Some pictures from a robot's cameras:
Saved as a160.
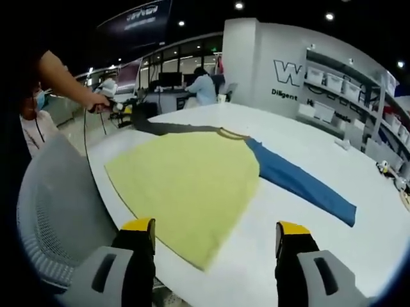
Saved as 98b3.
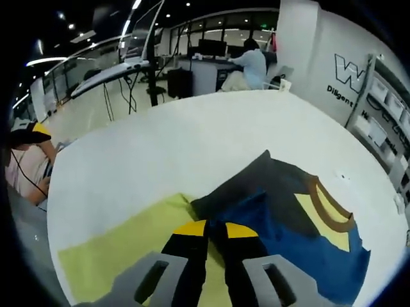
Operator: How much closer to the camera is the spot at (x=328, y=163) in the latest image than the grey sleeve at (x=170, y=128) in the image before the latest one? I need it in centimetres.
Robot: 29.5 cm.
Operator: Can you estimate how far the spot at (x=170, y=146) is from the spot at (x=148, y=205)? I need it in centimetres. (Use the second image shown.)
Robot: Approximately 11.5 cm.
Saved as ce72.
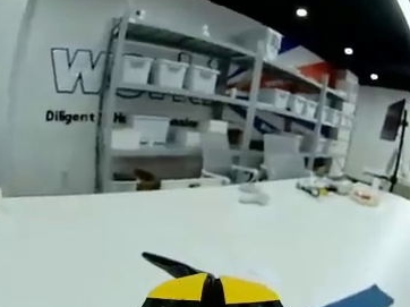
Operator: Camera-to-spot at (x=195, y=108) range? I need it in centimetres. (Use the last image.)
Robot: Approximately 293.4 cm.
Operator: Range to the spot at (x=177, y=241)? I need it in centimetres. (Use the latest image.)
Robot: Approximately 63.5 cm.
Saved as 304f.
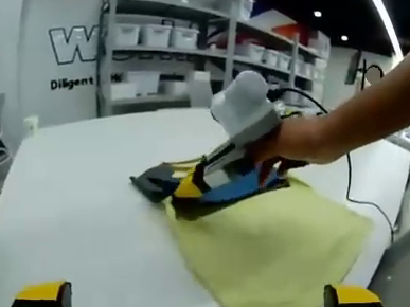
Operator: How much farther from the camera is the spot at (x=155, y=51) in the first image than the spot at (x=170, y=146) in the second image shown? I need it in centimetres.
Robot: 340.1 cm.
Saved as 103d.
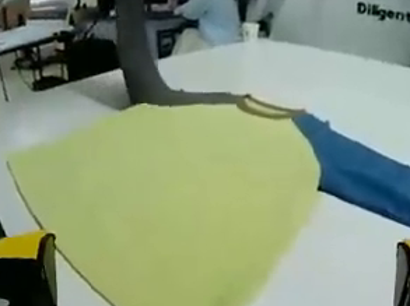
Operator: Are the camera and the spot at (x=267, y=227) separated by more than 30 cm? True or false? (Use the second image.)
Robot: False.
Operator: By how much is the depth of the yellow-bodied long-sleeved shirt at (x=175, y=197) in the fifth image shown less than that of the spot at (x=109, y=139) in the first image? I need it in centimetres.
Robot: 12.6 cm.
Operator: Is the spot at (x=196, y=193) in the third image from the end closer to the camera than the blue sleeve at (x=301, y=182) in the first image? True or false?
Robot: False.
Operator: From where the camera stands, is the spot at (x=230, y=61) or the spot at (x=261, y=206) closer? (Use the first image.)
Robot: The spot at (x=261, y=206).
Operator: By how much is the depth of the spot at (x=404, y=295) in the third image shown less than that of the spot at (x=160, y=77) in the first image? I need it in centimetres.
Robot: 196.8 cm.
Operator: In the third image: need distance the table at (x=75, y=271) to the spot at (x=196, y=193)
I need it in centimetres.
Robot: Approximately 67.6 cm.
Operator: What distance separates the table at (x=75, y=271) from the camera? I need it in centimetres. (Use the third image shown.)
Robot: Approximately 43.0 cm.
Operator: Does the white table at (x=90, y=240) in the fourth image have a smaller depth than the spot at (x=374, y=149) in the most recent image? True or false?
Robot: True.
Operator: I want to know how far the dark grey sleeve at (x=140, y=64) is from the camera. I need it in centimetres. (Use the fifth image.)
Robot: Approximately 52.4 cm.
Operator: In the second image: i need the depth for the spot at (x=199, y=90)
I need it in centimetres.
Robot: Approximately 204.1 cm.
